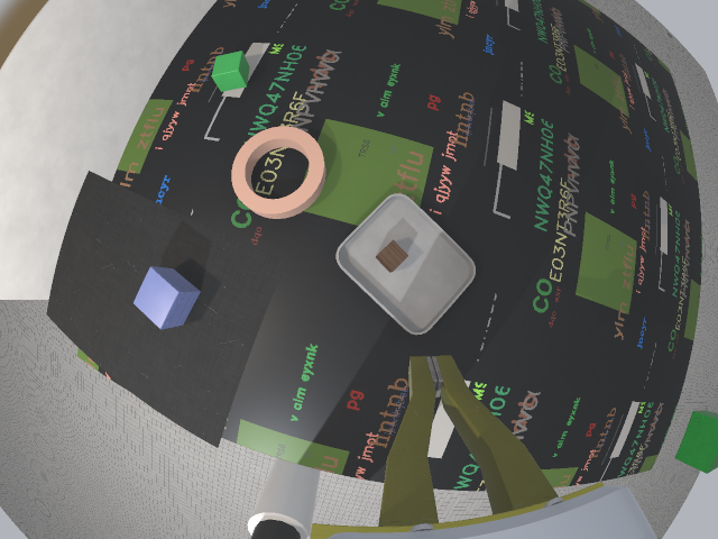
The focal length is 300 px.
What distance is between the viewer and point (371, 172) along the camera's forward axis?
34.2cm

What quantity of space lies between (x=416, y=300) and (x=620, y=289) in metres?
0.35

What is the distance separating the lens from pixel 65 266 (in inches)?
12.71

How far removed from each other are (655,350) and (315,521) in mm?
1478

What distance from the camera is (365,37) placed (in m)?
0.36

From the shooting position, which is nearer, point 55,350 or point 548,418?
point 548,418

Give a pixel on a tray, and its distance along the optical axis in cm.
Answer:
(419, 275), 33.3 cm

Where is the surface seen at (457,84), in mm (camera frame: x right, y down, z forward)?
(140, -264, 354)

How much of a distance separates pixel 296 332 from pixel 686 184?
0.87 m

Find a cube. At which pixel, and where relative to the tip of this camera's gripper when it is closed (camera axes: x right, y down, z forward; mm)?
(392, 256), offset (0, -59, 173)

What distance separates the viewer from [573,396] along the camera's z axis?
1.087 feet

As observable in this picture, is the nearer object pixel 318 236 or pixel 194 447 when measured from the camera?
pixel 318 236

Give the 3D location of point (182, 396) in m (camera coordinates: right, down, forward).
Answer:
(-0.231, 0.167, 0.319)

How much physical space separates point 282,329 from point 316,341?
42 millimetres

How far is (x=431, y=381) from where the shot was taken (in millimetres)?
117

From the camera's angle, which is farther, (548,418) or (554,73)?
(554,73)

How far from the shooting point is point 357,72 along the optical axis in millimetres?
351

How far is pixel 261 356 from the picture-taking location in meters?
0.33

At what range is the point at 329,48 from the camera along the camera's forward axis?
13.91 inches
